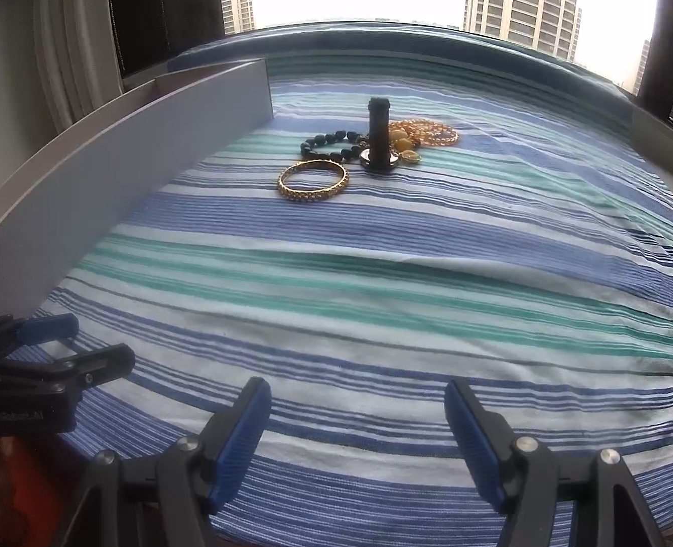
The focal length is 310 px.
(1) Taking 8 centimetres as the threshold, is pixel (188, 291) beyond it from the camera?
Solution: yes
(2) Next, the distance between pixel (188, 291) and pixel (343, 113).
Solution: around 33.8 centimetres
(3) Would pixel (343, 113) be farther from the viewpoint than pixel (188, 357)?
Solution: yes
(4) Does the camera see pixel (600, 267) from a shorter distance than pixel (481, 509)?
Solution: no
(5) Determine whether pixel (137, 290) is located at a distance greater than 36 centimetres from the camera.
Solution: no
